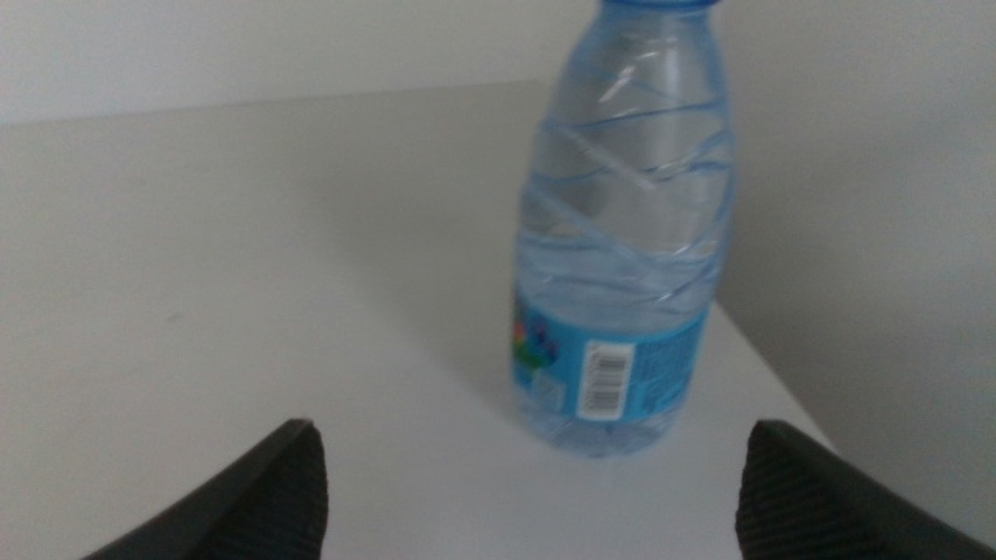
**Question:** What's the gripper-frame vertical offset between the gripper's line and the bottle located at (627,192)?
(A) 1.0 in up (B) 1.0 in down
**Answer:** (A)

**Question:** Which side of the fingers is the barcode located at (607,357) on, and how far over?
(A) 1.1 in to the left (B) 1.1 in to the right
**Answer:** (B)

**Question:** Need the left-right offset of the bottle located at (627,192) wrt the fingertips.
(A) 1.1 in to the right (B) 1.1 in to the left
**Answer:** (A)

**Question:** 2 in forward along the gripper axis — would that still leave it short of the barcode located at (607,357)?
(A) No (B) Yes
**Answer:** (B)

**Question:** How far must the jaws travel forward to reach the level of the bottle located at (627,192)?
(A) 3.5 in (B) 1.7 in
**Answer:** (A)

